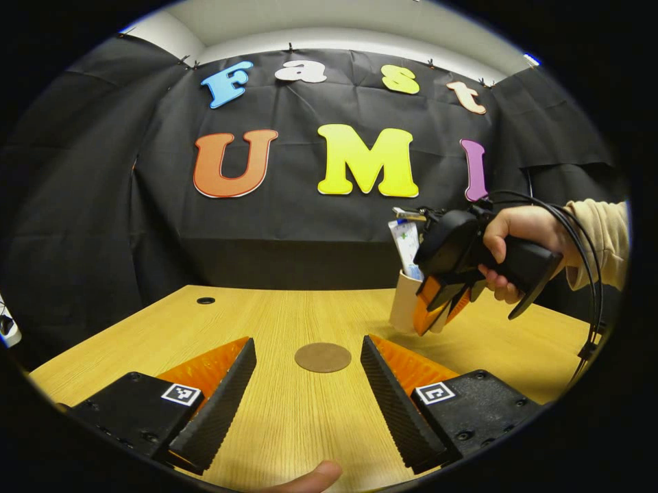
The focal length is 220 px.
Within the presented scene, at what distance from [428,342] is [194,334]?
1.407 feet

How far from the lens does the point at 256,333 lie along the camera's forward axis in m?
0.362

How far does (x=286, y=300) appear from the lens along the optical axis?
551mm

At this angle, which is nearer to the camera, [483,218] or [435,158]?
[483,218]

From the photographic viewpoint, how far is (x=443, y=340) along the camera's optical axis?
33.3cm

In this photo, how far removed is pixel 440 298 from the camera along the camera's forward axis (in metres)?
0.223

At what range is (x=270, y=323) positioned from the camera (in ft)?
1.339

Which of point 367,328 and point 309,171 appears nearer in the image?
point 367,328

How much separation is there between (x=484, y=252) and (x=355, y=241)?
18.56 inches

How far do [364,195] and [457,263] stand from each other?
1.644ft

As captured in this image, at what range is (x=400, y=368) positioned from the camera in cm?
10.3

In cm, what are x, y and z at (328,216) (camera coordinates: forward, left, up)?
(65.2, 0.0, 10.2)

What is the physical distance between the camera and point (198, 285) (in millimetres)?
623

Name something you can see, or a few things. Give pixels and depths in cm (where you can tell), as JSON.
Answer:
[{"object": "cup", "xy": [403, 305], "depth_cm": 32.3}, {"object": "black cable", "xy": [587, 274]}, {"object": "light wooden table", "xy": [259, 418]}, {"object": "toothpaste tube", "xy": [406, 247]}, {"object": "coaster", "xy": [323, 357], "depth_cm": 29.7}]

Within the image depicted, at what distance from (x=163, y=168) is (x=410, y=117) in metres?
0.945

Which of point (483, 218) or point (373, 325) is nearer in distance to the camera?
point (483, 218)

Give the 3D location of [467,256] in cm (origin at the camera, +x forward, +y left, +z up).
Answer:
(20.8, -15.3, -1.1)

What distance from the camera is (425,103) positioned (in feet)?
2.274
